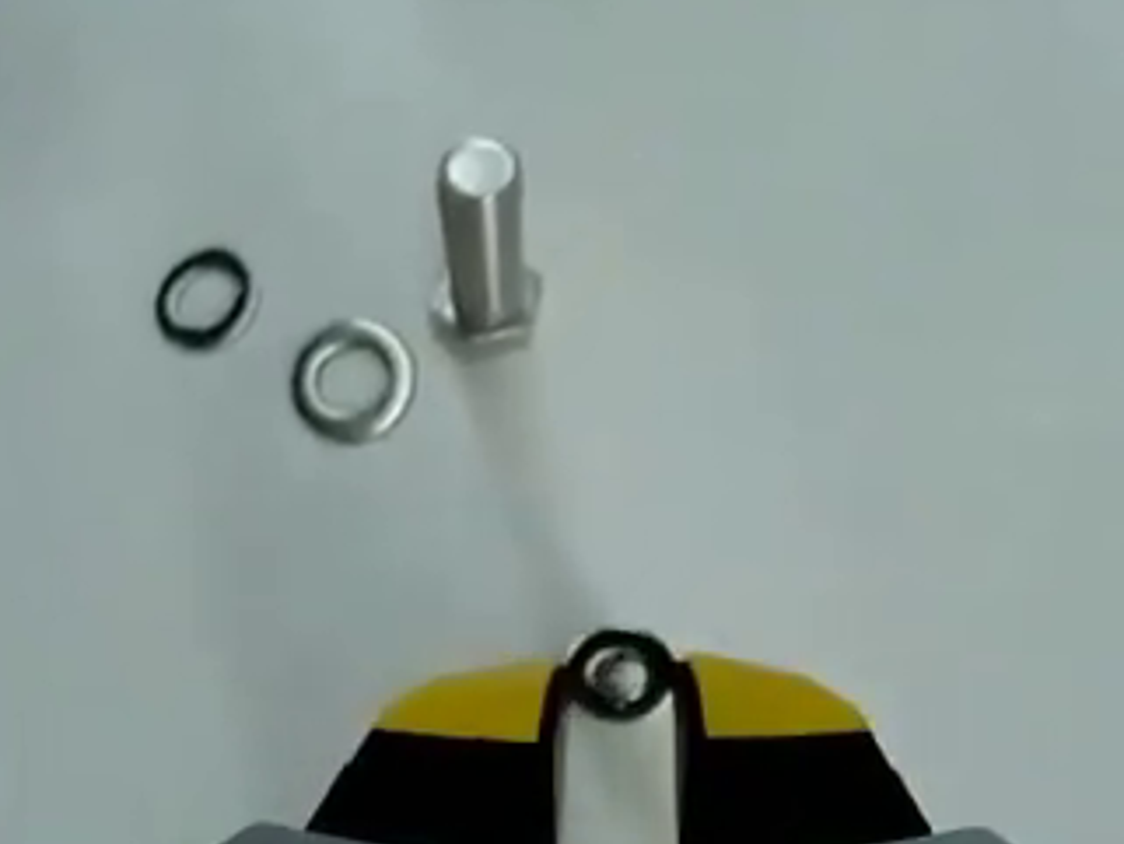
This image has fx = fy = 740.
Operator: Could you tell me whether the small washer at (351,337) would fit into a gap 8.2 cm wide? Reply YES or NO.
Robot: YES
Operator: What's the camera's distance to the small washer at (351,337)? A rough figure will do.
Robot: It's about 8 in away.
